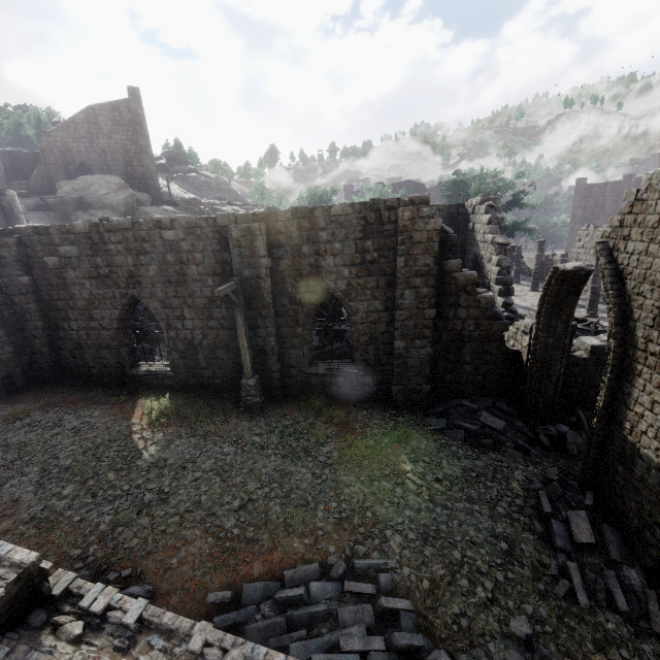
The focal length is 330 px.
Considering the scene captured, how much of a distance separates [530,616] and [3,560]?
27.1 ft

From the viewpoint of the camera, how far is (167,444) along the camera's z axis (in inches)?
401

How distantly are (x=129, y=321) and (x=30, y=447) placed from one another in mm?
5143

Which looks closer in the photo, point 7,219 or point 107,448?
point 107,448

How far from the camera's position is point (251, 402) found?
1180 centimetres

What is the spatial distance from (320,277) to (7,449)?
10.8 metres

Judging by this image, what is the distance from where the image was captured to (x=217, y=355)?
511 inches

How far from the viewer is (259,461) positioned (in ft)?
31.2

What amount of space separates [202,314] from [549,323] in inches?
464

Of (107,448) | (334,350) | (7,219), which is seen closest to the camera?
(107,448)

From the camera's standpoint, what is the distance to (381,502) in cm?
821

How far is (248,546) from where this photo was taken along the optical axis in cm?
716

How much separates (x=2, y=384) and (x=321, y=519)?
13.8 metres

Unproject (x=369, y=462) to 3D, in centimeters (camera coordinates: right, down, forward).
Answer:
(114, 382, 951)

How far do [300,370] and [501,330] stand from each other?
7.34 m

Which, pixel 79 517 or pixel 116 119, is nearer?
pixel 79 517

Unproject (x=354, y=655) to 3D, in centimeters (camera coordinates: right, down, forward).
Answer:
(37, 501, 508)

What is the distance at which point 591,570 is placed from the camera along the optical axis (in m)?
6.59

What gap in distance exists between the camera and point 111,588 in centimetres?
434

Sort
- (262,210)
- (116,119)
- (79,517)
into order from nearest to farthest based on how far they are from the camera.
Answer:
(79,517) < (262,210) < (116,119)

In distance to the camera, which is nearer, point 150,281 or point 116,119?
point 150,281

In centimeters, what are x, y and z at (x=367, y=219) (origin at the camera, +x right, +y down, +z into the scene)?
(121, -357, 1064)

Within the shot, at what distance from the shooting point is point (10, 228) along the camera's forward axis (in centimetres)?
1245
